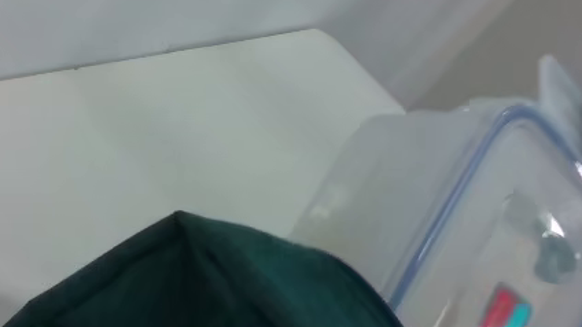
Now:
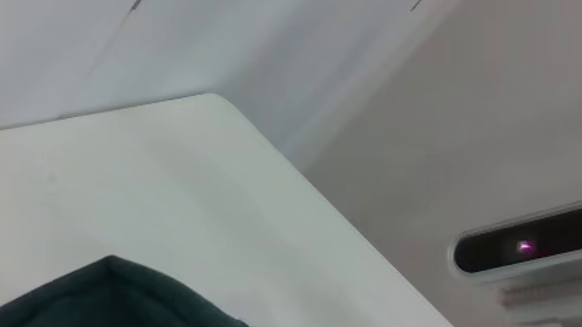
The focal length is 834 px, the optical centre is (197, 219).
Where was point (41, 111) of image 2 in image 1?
[151, 44]
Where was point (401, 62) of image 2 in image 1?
[508, 0]
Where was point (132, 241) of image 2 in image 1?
[238, 171]
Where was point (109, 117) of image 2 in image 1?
[214, 51]
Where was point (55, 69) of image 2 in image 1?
[166, 0]
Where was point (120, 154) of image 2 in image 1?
[225, 87]
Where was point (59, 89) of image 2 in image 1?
[169, 22]
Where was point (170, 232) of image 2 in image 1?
[274, 164]
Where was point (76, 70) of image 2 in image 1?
[185, 2]
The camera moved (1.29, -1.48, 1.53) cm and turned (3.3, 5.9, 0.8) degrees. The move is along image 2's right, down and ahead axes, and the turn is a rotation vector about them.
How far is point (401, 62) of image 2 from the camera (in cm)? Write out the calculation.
Same point in image 1: (508, 0)
Lens distortion: small
Without the rotation = (508, 0) rotated by (-3.3, -5.9, -0.8) degrees = (408, 53)
Disparity in y = 53 − 62 = -9 px, too small to triangulate
Depth by eye ≈ 144.9 cm
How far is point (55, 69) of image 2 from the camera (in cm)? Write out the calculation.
Same point in image 1: (166, 0)
Lens distortion: small
Without the rotation = (166, 0) rotated by (-3.3, -5.9, -0.8) degrees = (78, 50)
Disparity in x = 78 − 55 = 23 px
Pixels from centre = 78 − 197 = -119 px
Depth = (focal length × move right − pixels from centre × move ahead) ÷ disparity = (834 × 1.29 − (-119) × 1.53) ÷ 23 = (1075.86 − (-182.07)) ÷ 23 = 1257.93 ÷ 23 = 54.7 cm
